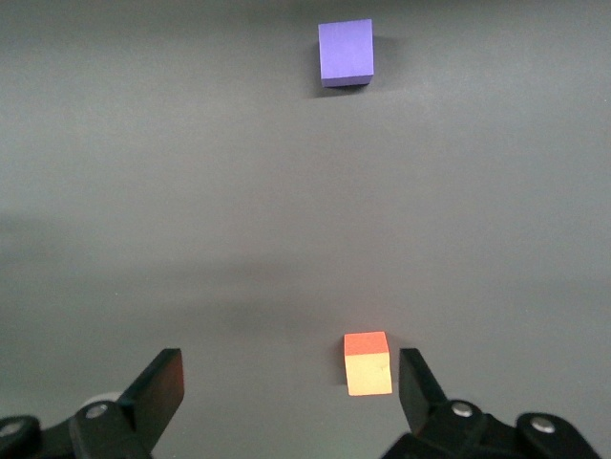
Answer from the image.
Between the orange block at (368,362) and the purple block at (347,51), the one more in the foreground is the purple block.
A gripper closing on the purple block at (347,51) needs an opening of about 6.3 centimeters.
